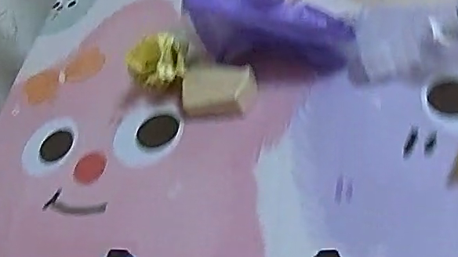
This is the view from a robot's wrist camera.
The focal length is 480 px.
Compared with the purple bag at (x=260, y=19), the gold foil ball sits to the left in the photo.
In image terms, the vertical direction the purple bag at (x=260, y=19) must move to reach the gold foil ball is down.
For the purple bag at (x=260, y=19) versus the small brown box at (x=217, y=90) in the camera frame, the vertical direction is up.
